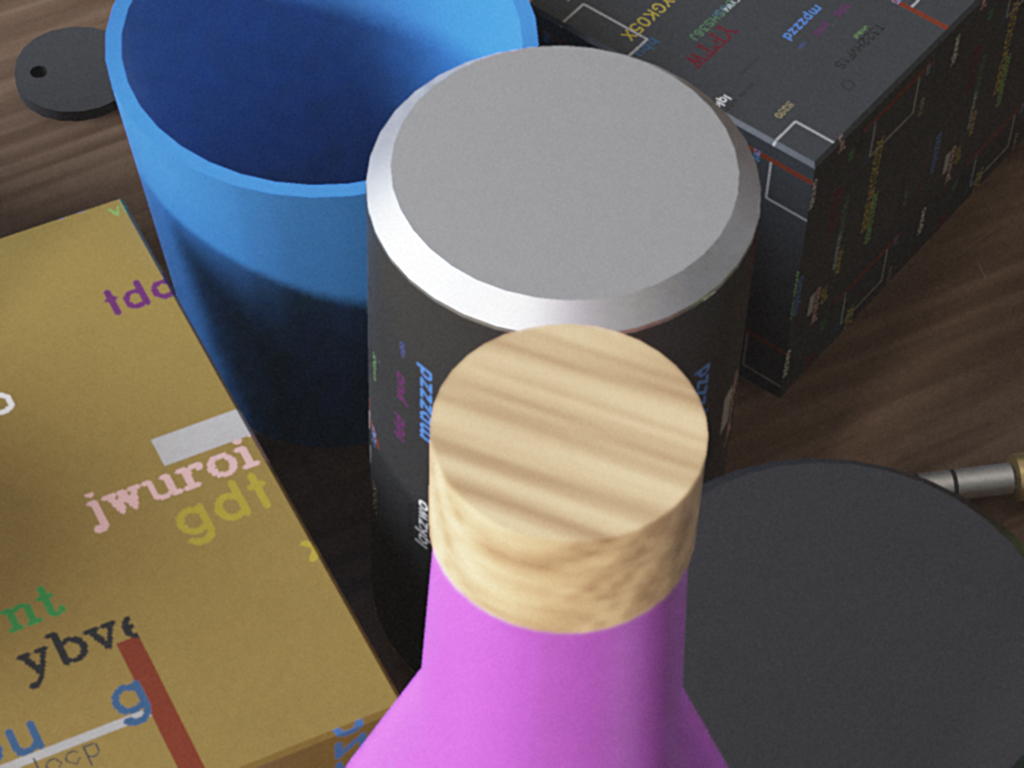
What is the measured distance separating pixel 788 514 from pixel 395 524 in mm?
100

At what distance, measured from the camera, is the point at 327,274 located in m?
0.559

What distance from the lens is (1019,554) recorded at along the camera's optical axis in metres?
0.465

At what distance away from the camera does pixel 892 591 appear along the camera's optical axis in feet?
1.508

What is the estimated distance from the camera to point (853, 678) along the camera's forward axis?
44.9 cm

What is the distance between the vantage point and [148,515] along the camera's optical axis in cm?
51.3

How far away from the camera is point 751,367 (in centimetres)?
62.3

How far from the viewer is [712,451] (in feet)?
1.734

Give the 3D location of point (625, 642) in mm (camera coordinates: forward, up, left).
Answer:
(333, -29, -13)

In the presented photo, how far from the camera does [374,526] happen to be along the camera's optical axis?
562 mm

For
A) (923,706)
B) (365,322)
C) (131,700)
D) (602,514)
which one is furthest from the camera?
(365,322)

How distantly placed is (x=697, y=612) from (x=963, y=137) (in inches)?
8.33

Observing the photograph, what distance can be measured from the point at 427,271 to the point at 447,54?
0.124m

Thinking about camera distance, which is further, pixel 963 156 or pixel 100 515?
pixel 963 156

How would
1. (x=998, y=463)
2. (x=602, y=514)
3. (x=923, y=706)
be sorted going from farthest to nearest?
(x=998, y=463) > (x=923, y=706) > (x=602, y=514)

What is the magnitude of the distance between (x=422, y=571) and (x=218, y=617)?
0.056 m

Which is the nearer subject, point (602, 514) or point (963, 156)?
point (602, 514)

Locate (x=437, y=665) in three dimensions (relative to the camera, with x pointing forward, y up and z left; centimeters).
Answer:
(34.8, -3.3, 0.9)

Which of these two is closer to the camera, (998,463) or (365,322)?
(365,322)

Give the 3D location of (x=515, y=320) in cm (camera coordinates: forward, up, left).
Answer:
(48.0, 1.0, -0.1)

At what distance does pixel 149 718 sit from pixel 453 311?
83 millimetres

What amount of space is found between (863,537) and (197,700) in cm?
11.2

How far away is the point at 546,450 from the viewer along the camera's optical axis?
322 mm
